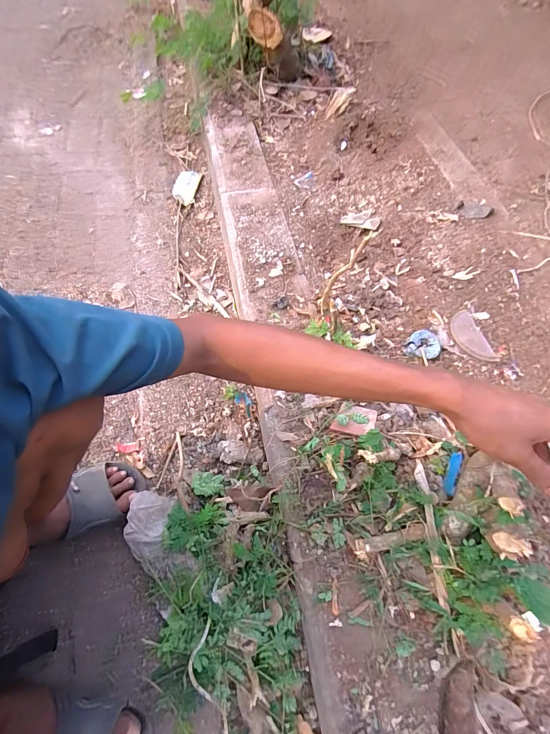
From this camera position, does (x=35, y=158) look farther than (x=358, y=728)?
Yes

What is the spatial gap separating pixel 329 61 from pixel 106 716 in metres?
1.814

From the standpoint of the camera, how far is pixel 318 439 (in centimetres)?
56.1

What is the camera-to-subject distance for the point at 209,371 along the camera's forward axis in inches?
13.79

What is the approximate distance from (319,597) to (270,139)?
1.152 meters

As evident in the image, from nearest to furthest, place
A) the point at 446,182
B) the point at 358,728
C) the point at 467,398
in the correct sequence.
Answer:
the point at 467,398, the point at 358,728, the point at 446,182

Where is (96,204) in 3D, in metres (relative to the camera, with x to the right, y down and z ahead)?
(-0.557, -0.500, 0.968)

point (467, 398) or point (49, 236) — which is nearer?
point (467, 398)

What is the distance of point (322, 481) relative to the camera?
0.546 m

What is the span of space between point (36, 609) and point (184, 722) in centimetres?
27.7

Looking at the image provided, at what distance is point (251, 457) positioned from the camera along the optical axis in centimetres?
65.4

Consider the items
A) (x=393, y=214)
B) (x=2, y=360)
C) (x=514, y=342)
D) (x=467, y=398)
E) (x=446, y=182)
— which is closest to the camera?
(x=2, y=360)

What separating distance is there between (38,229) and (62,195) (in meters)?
0.151

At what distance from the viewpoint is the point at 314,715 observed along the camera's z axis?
0.484 meters

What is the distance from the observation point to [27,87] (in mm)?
1384

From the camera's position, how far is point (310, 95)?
42.61 inches

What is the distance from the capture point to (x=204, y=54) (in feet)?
3.665

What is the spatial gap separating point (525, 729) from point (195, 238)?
3.530 feet

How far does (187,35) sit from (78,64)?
69.5cm

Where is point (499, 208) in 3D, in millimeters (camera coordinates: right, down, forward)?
(571, -414, 938)

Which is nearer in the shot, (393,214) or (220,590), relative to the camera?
(220,590)

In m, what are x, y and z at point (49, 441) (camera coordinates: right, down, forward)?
(-0.181, 0.059, 0.250)

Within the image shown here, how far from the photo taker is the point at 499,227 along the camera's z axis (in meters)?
0.899
